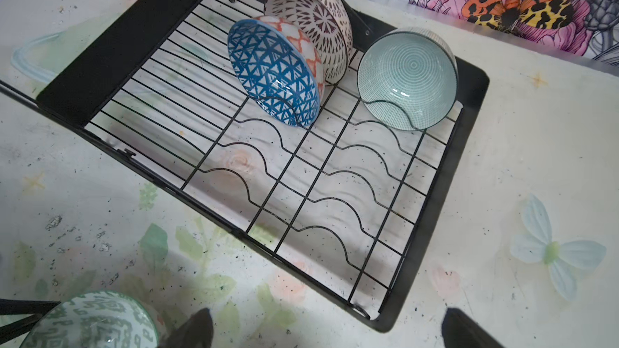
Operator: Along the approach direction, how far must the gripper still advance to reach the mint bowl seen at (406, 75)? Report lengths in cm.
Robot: 24.3 centimetres
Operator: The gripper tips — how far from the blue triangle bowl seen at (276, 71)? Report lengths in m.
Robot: 0.284 metres
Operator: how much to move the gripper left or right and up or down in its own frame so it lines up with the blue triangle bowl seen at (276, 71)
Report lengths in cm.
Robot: 6.2 centimetres to the left, 7.8 centimetres up
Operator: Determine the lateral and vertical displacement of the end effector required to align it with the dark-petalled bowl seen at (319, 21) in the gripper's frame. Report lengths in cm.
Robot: 0.8 centimetres to the left, 13.1 centimetres up
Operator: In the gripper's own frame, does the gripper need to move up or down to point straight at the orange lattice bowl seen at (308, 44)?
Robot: Up
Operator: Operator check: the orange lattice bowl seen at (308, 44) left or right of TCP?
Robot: Left
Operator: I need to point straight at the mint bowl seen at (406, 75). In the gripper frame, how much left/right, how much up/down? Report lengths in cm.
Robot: 9.6 centimetres to the right, 7.5 centimetres up
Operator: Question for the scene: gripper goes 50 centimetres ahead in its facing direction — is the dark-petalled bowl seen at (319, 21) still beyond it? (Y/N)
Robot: N
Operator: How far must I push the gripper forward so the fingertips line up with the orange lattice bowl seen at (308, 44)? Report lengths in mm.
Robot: 195 millimetres
